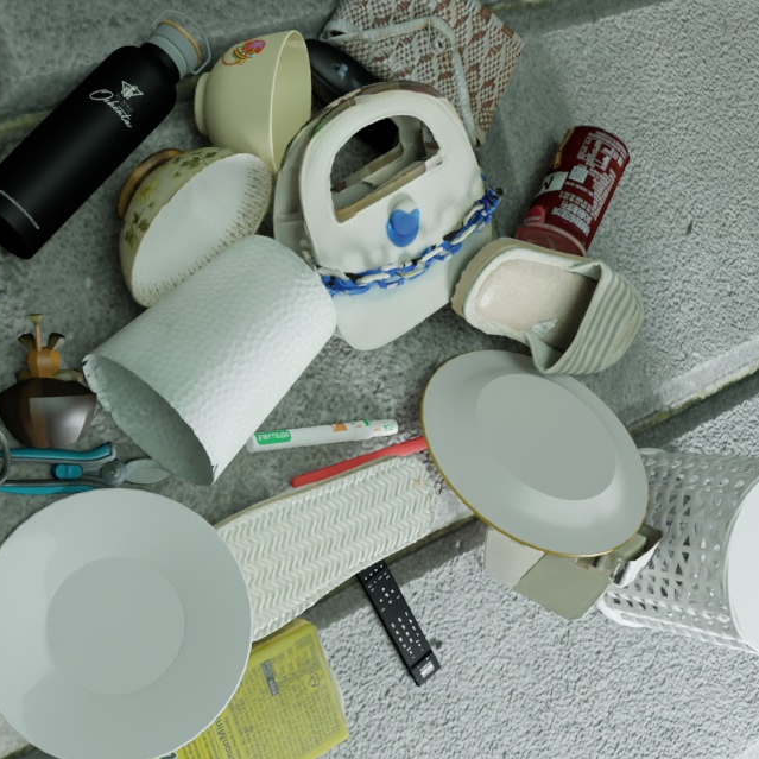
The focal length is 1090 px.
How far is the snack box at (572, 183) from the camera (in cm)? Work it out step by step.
Opposite edges: (607, 130), (547, 248)
Real size ≈ 12.7 cm
Size in the image = √((607 − 547)² + (248 − 130)²) = 132 px
Depth = focal length × real size / size in the image = 1090 × 12.7 / 132 = 104.9 cm
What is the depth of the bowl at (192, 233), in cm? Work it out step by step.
Opposite edges: (121, 268), (267, 165)
Real size ≈ 13.7 cm
Size in the image = √((267 − 121)² + (268 − 165)²) = 179 px
Depth = focal length × real size / size in the image = 1090 × 13.7 / 179 = 83.4 cm
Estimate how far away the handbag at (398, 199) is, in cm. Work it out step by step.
Opposite edges: (322, 109), (448, 303)
Real size ≈ 18.8 cm
Size in the image = √((448 − 322)² + (303 − 109)²) = 231 px
Depth = focal length × real size / size in the image = 1090 × 18.8 / 231 = 88.7 cm
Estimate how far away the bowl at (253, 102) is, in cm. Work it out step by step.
Opposite edges: (273, 33), (273, 174)
Real size ≈ 11.2 cm
Size in the image = 174 − 33 = 141 px
Depth = focal length × real size / size in the image = 1090 × 11.2 / 141 = 86.6 cm
